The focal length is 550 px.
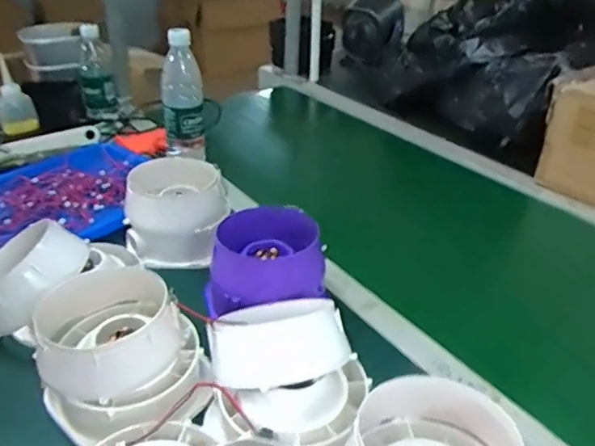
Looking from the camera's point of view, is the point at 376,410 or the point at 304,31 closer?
the point at 376,410

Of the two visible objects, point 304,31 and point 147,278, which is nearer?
point 147,278

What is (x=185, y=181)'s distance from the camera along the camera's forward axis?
2.404ft

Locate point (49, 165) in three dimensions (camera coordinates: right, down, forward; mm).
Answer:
(-395, -92, 870)

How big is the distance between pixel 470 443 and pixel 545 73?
65.4cm

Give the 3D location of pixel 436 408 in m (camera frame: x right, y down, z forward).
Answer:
(0.110, 0.147, 0.433)

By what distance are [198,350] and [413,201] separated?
1.979 ft

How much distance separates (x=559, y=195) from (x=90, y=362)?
755 mm

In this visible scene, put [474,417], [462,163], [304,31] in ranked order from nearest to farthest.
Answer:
[474,417]
[462,163]
[304,31]

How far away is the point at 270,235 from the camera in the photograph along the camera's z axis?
2.023 feet

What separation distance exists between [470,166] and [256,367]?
60.7 centimetres

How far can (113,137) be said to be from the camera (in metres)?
0.97

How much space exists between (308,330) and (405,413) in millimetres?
109

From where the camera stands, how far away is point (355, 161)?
1.06 metres

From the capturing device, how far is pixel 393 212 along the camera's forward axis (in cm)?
101.9

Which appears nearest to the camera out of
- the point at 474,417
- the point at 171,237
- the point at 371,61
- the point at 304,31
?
the point at 474,417

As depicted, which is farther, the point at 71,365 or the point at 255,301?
the point at 255,301

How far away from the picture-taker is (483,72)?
96.2 centimetres

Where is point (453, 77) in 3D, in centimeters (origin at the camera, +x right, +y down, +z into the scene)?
(29.7, -27.8, 104.2)

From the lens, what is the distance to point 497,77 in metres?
0.96

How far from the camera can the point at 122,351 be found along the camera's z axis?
44.6cm

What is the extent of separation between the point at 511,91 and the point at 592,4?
0.649ft

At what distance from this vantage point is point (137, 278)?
0.54 metres
